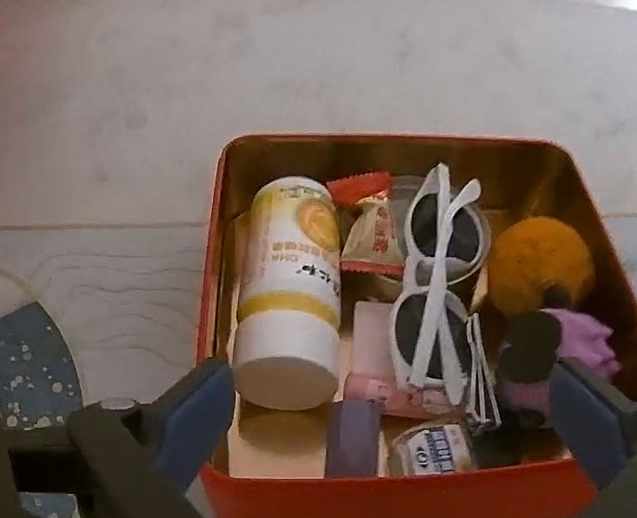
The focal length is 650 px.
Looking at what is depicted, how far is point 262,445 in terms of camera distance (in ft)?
0.894

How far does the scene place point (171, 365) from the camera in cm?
30.3

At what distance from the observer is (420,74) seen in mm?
474

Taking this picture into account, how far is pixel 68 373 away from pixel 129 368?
0.032 m

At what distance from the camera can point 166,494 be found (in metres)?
0.076

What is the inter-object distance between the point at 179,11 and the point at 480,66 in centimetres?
26.2

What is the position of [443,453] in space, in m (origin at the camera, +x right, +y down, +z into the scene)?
(0.049, 0.079, 0.250)

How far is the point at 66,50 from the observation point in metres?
0.487

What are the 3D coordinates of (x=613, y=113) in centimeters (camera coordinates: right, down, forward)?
(22.5, -11.1, 45.6)

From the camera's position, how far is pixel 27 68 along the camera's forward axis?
0.469 metres

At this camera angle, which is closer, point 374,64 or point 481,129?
point 481,129

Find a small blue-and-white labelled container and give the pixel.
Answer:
(432, 447)

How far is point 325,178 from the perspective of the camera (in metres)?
0.340

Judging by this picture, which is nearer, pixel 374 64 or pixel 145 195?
pixel 145 195

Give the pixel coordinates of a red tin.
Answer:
(400,489)

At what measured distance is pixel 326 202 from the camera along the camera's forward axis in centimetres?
31.1

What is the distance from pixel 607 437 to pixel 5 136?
16.74 inches

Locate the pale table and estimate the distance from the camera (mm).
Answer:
(364, 68), 478 mm

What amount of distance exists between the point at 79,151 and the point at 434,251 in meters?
0.245

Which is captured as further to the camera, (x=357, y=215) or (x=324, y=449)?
(x=357, y=215)
